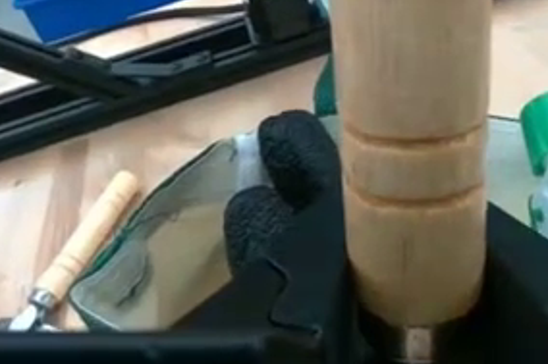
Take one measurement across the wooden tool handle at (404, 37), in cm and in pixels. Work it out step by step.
Actual size ≈ 1.7 cm
Edge pixels: (332, 37), (489, 37)
Apparent size = 489 - 332 = 157 px
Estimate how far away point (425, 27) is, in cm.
6.4
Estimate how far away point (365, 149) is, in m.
0.071
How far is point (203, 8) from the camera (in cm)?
57.0
